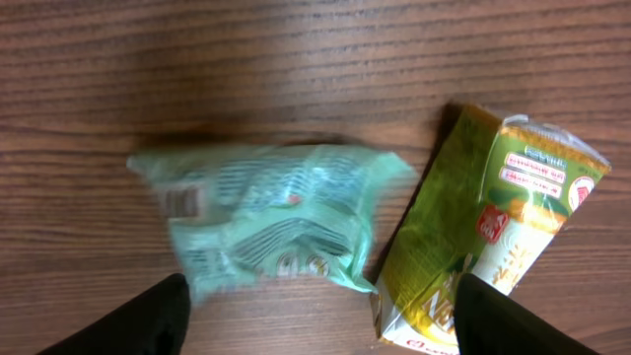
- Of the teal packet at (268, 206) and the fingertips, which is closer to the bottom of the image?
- the fingertips
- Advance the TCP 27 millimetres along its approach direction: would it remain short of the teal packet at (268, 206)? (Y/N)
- Y
